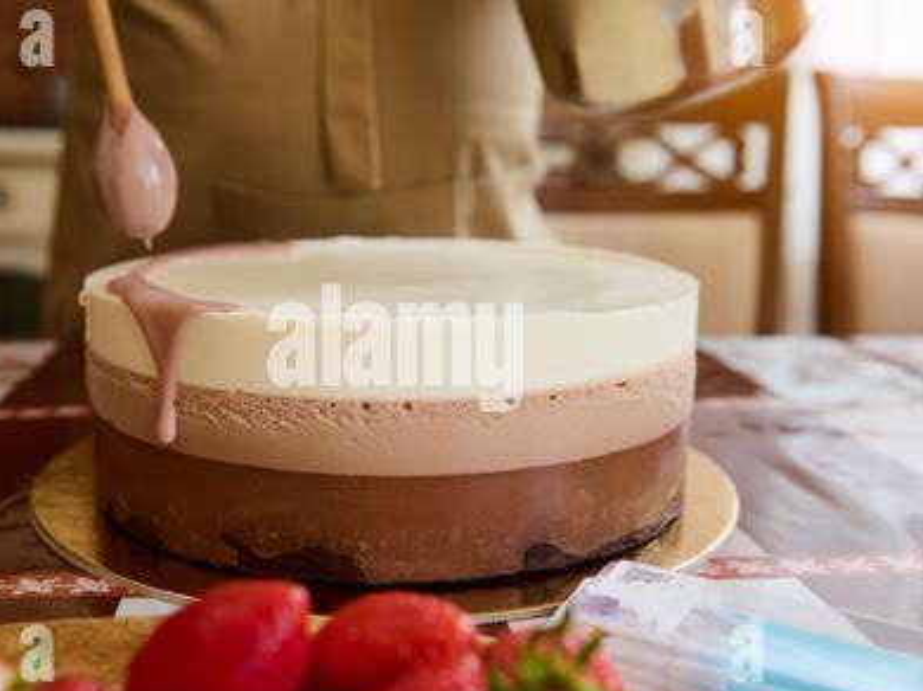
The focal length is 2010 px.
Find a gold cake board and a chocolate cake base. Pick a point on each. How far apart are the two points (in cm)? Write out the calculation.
Gold cake board: at (476, 599), depth ≈ 60.8 cm
Chocolate cake base: at (389, 512), depth ≈ 61.2 cm
Gap across the image ≈ 3.7 cm
Depth gap = 61.2 − 60.8 = 0.4 cm
Total distance = √(gap across the image² + depth gap²) = √(3.7² + 0.4²) = 3.7 cm
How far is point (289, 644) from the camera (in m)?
0.486
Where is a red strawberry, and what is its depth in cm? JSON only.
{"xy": [226, 649], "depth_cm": 47.7}
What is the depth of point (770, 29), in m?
0.751
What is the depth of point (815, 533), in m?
0.679
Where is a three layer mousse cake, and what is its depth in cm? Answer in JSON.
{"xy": [391, 405], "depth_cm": 60.4}
